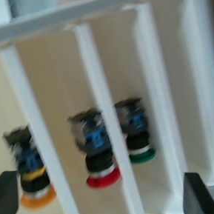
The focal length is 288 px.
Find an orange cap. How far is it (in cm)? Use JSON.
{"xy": [35, 193], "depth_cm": 27.2}
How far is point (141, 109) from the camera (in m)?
0.35
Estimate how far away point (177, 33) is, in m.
0.34
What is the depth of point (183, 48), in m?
0.35
